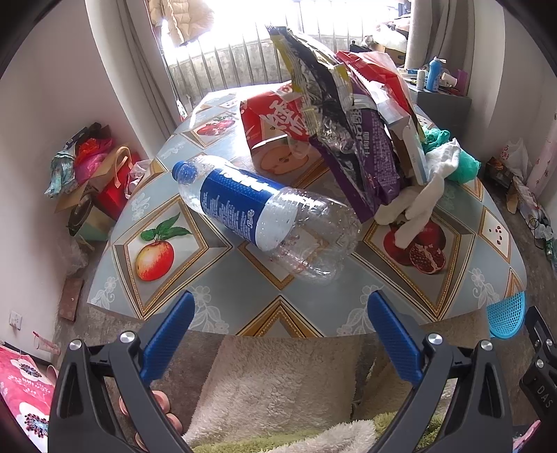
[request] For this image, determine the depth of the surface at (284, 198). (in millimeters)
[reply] 153 mm
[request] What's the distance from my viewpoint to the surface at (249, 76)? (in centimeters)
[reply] 186.3 cm
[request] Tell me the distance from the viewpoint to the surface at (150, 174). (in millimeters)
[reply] 332 mm
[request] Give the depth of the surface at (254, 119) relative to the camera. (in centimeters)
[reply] 22.7 cm
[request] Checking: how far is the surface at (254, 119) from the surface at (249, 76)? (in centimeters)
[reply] 230.3 cm
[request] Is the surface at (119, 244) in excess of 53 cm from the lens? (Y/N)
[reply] N
